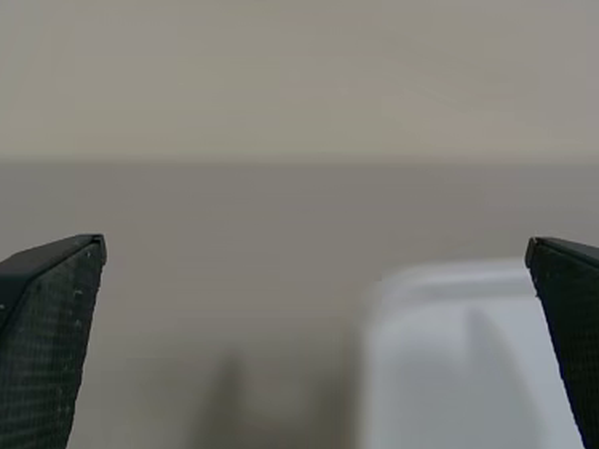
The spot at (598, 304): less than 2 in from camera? Nope.
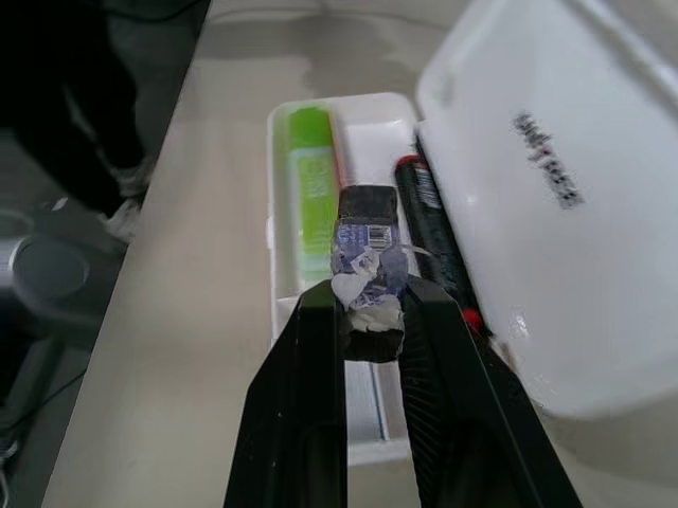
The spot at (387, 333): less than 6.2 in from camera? Yep.
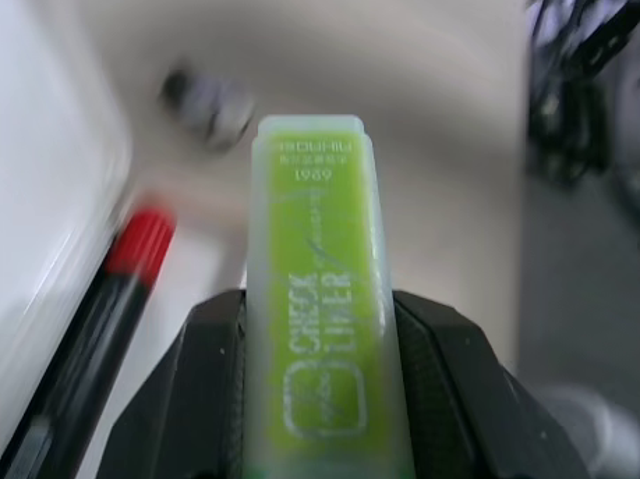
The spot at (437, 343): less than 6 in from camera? Yep.
